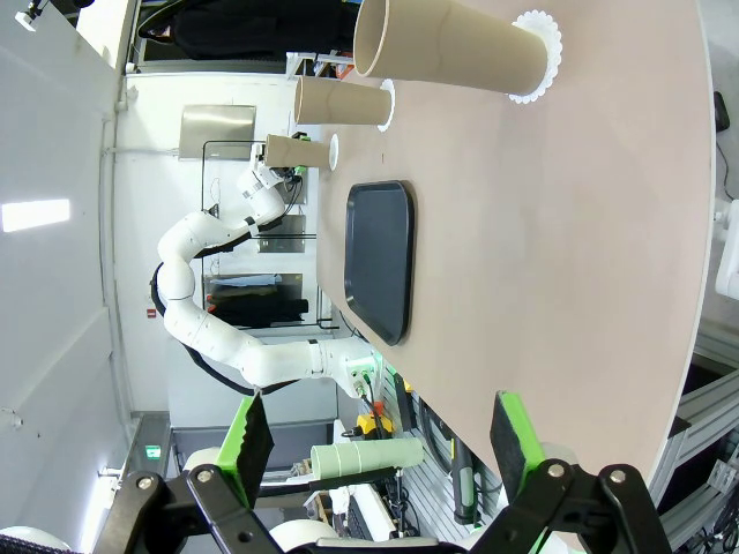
Tell me which of the point at (251, 256) and the point at (64, 365) sits nearer to the lens.
=> The point at (64, 365)
Could you estimate how far the point at (386, 407) is from the camera?
=> 1.14 m
Straight-line distance, the point at (536, 38) to the point at (251, 256)?
=> 4.30 m
what is distance of the point at (189, 188) to the camera
=> 4.05 m
